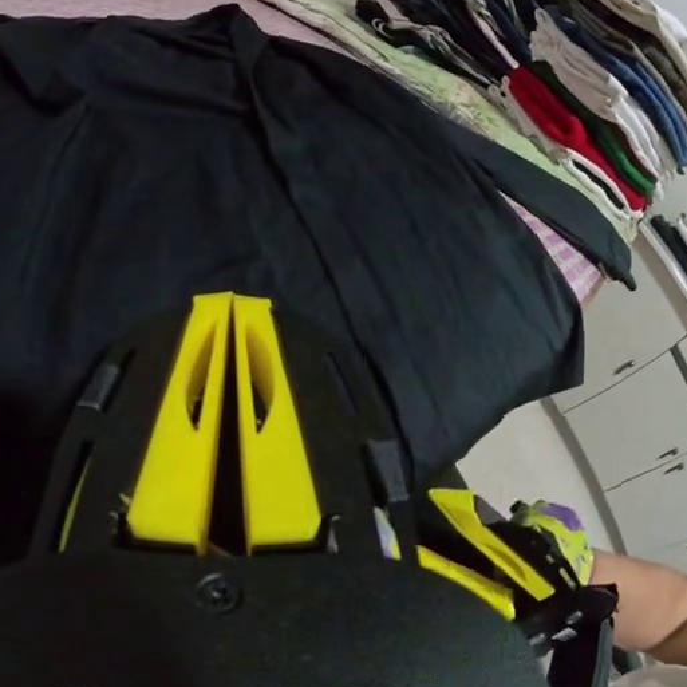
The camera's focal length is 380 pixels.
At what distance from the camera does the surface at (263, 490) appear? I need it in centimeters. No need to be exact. 7 centimeters
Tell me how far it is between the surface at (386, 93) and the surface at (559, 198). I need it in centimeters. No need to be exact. 30 centimeters
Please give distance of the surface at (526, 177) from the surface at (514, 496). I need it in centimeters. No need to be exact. 122 centimeters
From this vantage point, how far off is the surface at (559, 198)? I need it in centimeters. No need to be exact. 49 centimeters
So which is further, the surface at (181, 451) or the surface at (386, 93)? the surface at (386, 93)
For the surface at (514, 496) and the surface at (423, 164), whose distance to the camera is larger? the surface at (514, 496)
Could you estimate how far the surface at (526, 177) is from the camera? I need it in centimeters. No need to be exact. 48 centimeters
